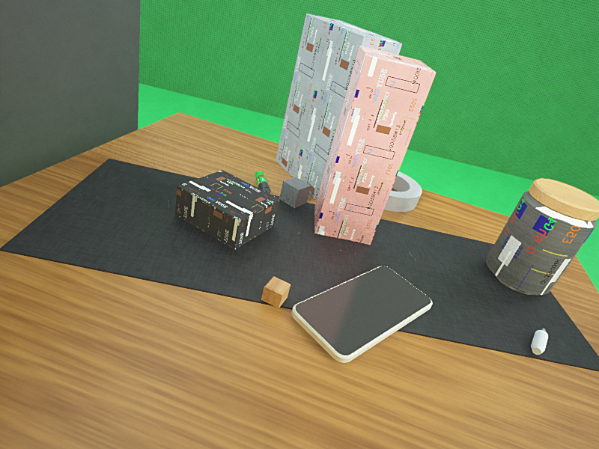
The scene depth at the plug at (x=539, y=341) is forty centimetres.
Taking depth into account, the plug at (x=539, y=341) and the phone at (x=360, y=312) are eighteen centimetres apart.
From where the picture was taken, the box at (x=226, y=208) is about forty-three centimetres away.
As for the surface at (x=165, y=176) and the phone at (x=360, y=312), the farther away is the surface at (x=165, y=176).
